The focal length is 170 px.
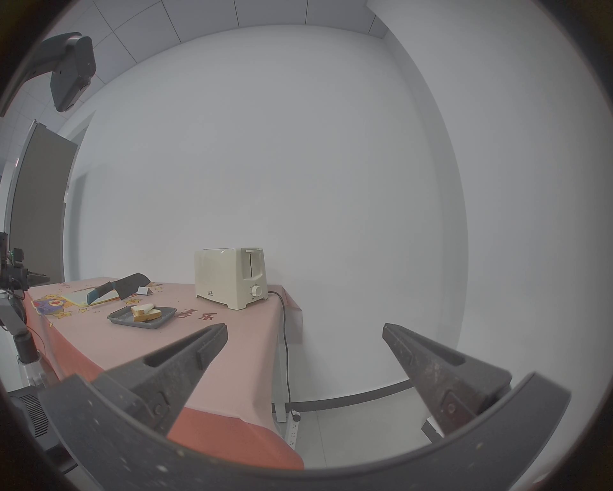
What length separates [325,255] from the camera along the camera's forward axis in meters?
0.73

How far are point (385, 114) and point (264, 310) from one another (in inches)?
46.08

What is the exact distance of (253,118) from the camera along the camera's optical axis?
2.335 ft

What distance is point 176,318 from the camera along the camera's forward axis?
0.31 m

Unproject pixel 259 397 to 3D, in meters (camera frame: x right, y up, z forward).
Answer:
(-0.052, -0.174, 0.147)

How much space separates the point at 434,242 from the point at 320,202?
0.67 m

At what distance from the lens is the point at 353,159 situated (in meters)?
0.74

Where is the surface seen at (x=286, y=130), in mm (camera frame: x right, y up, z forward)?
(-90, 572, 722)

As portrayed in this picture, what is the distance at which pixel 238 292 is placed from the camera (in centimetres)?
40.0

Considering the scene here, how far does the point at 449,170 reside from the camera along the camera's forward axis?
0.79 meters

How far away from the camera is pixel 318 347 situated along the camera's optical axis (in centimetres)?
72.6

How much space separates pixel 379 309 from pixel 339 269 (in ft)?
0.97

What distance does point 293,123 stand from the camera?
726 mm

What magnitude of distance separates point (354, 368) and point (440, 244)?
82.8cm

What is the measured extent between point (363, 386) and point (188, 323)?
960 mm

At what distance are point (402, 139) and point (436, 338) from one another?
3.964ft

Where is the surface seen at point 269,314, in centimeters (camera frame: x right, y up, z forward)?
(-8.5, -16.7, 38.4)

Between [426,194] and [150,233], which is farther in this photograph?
[426,194]

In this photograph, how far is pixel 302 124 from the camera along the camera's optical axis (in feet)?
2.39

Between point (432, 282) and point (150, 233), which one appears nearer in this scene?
point (150, 233)
